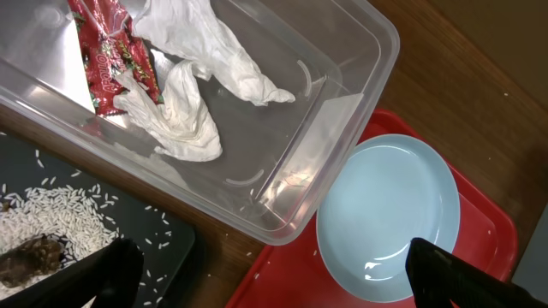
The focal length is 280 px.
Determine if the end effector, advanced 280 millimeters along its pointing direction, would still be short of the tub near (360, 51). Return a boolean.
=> false
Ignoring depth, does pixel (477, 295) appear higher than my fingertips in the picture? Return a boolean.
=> false
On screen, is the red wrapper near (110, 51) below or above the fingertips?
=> above
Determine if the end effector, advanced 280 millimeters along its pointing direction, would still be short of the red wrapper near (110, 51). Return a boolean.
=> false
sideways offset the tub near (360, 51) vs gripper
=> 74 millimeters to the right
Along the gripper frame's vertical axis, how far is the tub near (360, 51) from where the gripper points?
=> 47 millimeters up
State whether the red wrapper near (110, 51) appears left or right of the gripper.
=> left
